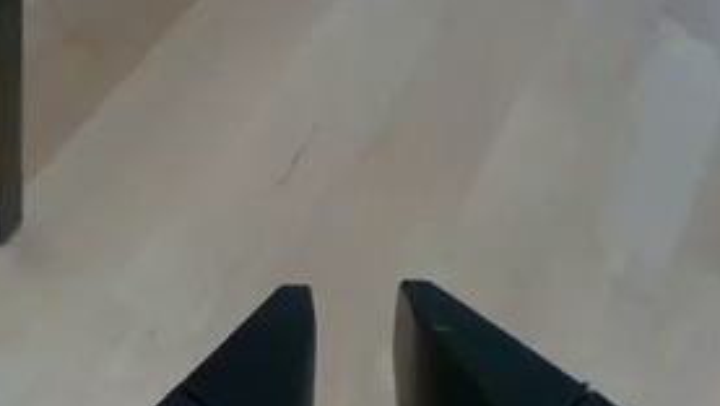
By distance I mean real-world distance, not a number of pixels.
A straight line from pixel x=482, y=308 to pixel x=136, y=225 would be 138 millimetres long.
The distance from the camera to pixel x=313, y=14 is 376 millimetres.
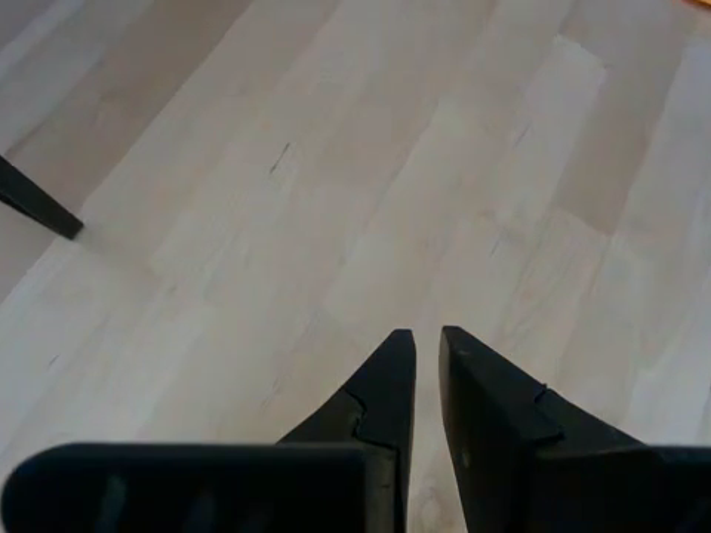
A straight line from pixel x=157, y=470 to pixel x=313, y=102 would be 295 millimetres long.
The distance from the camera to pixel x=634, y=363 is 287 millimetres.
